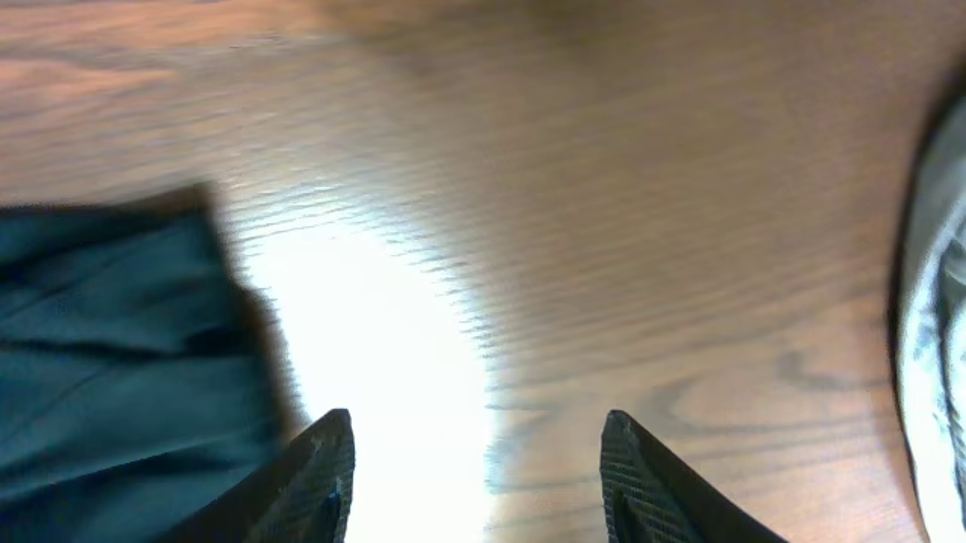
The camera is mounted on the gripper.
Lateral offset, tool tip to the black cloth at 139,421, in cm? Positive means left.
+14.7

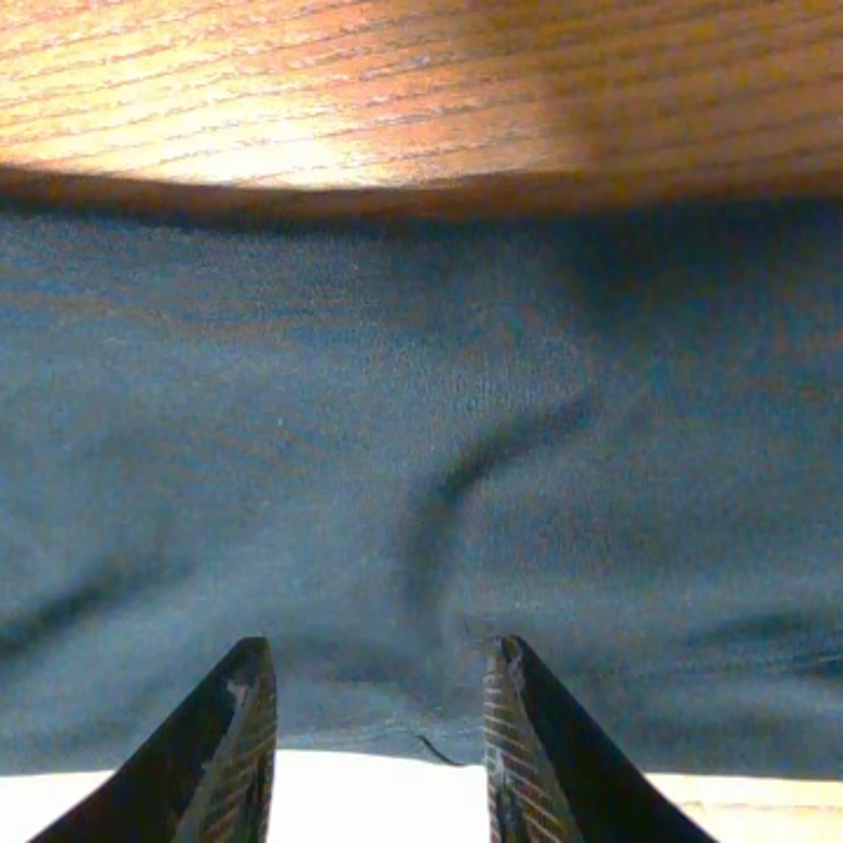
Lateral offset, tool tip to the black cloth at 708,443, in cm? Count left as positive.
-6.5

